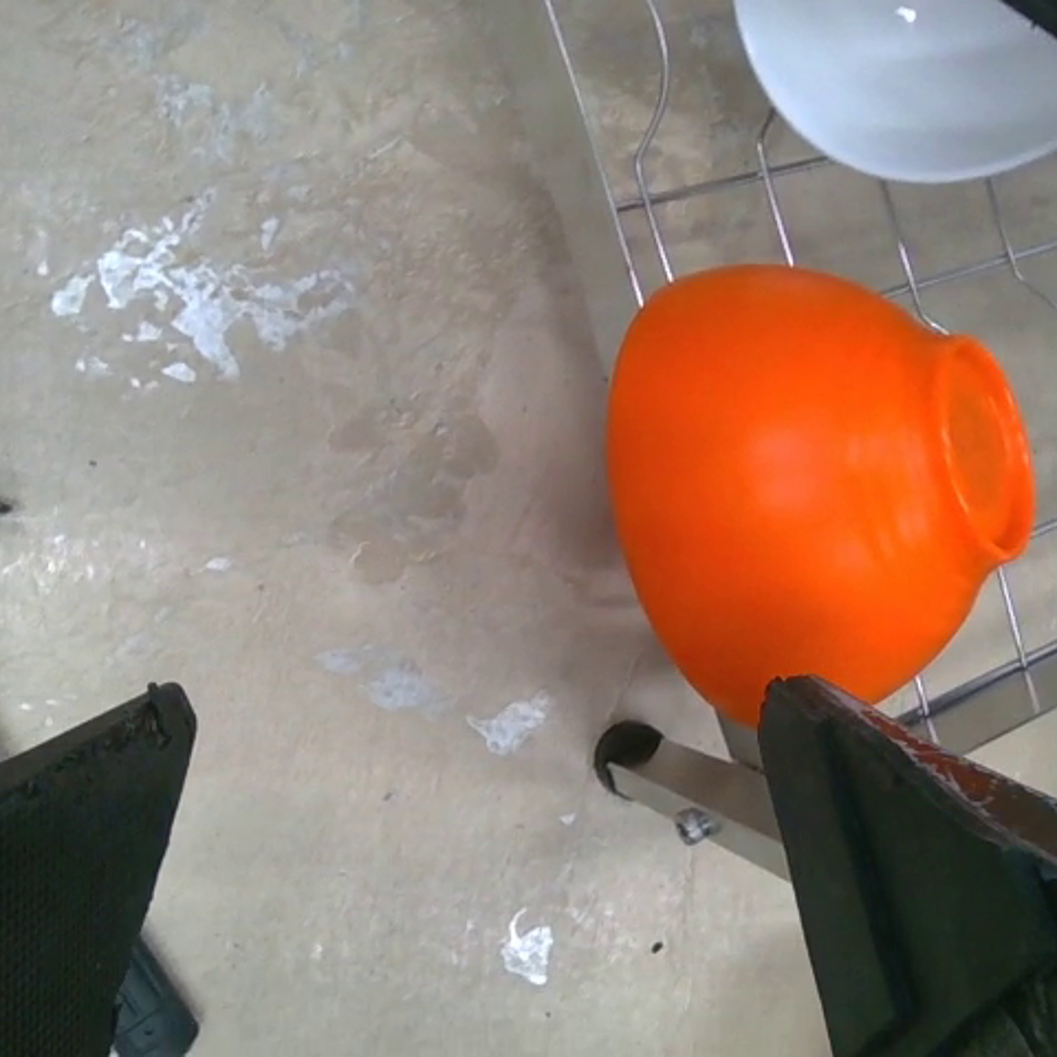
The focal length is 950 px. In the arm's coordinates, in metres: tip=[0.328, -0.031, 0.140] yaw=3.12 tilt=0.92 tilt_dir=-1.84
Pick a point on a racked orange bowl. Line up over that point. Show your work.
Racked orange bowl: pixel (787, 507)
Going straight down, the gripper lands at: (374, 648)
Offset right in the picture ≈ 0.060 m
Offset up in the picture ≈ 0.032 m
Picture right, in the arm's axes = (cos(yaw), sin(yaw)) = (cos(3.12), sin(3.12)) = (-1.000, 0.022)
Picture up, in the arm's axes = (-sin(yaw), cos(yaw)) = (-0.022, -1.000)
Move = offset right × picture right + offset up × picture up = 0.060 × (-1.000, 0.022) + 0.032 × (-0.022, -1.000) = (-0.061, -0.031) m
New position = tip + move = (0.328, -0.031) + (-0.061, -0.031) = (0.267, -0.062) m
Length of the move = √((-0.061)² + (-0.031)²) = 0.068 m
Lined up to begin with (within 0.02 m)? 0.068 ≥ 0.02, so no
